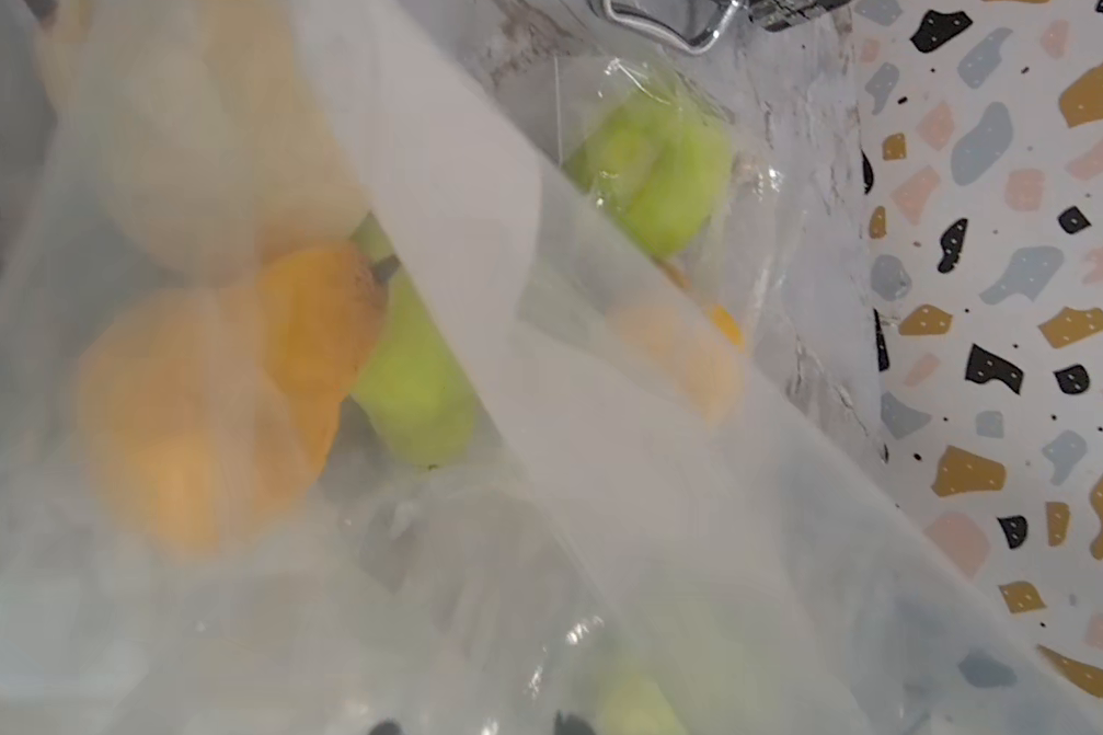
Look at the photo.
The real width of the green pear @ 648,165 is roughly 5.9 cm.
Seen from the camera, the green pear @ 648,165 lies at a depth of 29.8 cm.
